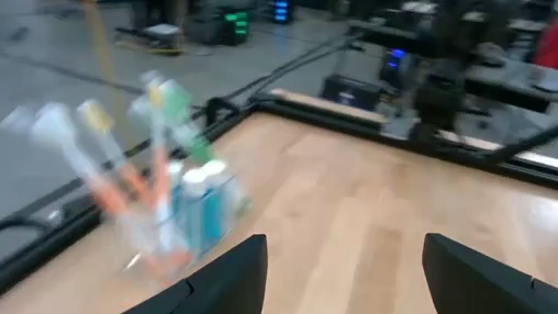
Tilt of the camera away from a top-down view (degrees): 62
